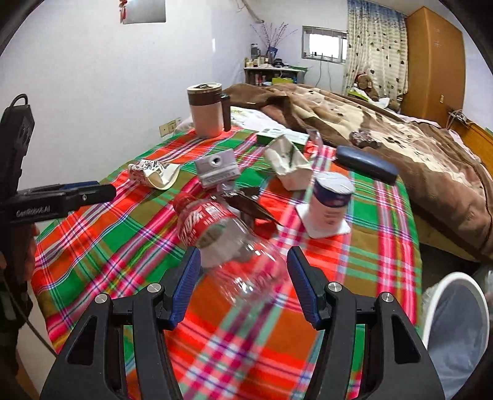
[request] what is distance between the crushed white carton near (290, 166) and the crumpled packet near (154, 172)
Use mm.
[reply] 201 millimeters
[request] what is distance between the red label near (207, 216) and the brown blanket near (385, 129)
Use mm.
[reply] 1157 millimeters
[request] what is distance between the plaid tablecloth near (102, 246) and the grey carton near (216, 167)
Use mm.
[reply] 189 millimeters
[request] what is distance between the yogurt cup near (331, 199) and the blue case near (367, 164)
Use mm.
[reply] 208 millimeters
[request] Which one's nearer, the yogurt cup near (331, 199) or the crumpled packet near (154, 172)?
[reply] the yogurt cup
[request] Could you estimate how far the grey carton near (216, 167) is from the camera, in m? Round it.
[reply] 0.22 meters
